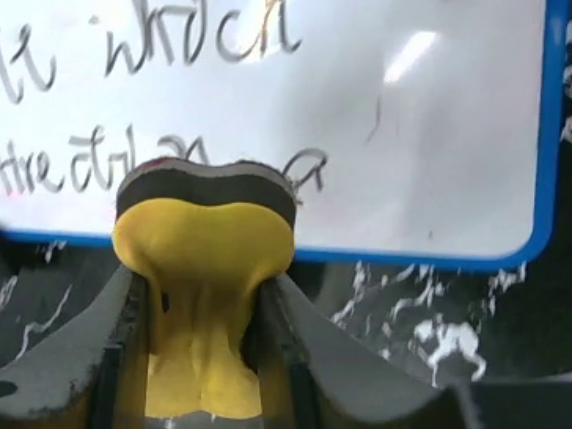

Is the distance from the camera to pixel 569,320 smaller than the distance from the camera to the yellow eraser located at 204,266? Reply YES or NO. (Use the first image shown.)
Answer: NO
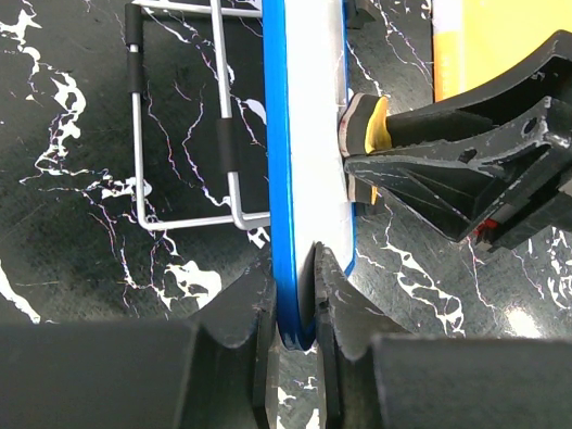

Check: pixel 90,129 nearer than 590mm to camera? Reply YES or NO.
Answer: YES
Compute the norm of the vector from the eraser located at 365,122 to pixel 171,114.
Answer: 141mm
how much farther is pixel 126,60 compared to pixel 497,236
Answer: 66mm
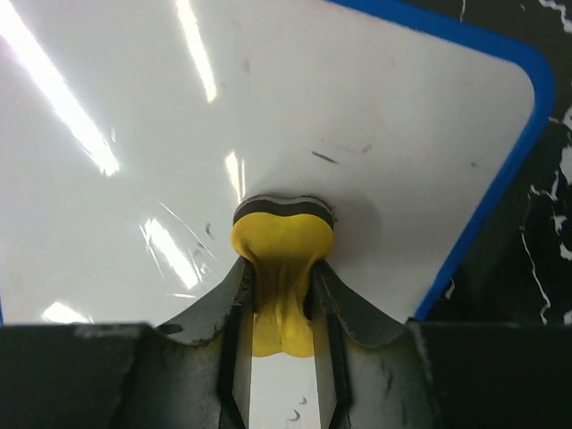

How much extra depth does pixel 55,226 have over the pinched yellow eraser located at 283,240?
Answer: 38mm
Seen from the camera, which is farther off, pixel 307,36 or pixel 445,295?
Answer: pixel 445,295
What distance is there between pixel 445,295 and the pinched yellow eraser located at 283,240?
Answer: 97mm
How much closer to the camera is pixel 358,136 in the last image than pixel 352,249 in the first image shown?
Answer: 120mm
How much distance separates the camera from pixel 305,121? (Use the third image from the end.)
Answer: 221mm
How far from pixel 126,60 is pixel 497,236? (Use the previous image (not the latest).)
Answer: 257mm
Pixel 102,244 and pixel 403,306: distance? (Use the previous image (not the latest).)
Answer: 230mm
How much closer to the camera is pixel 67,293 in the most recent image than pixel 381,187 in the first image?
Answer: 54mm
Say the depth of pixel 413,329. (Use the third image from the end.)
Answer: 266mm
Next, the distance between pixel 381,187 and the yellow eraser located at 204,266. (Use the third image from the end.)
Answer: 119mm
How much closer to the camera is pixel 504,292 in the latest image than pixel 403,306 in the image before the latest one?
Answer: 197mm
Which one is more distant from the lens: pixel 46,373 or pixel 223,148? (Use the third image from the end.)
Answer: pixel 223,148
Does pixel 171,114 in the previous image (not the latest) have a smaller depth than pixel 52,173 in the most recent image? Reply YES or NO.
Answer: NO
